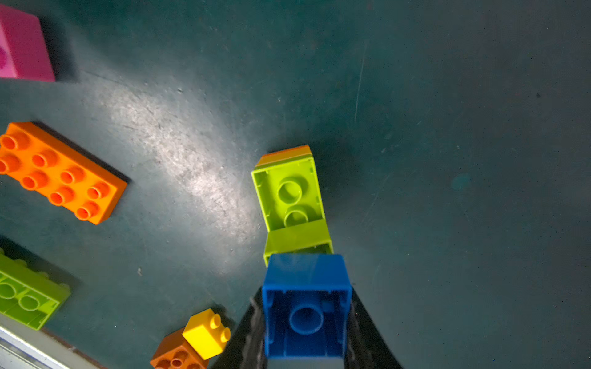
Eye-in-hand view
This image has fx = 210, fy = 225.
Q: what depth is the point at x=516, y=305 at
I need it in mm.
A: 197 millimeters.
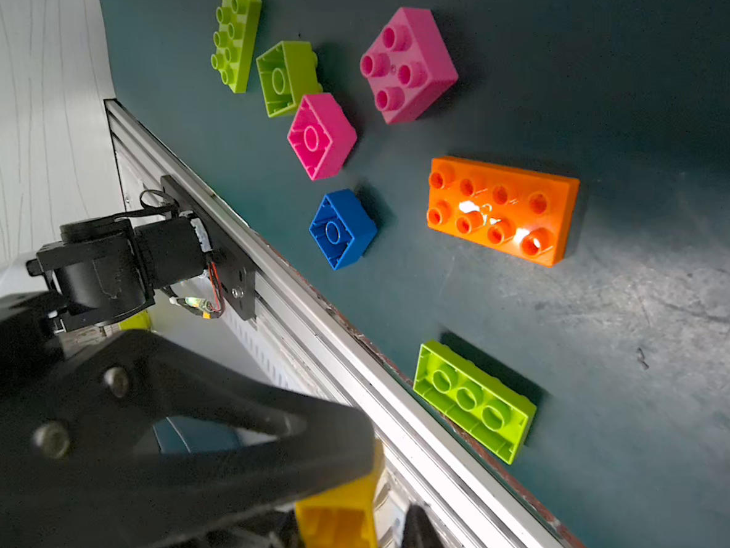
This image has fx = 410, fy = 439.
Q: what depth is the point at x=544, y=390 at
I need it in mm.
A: 196 millimeters.
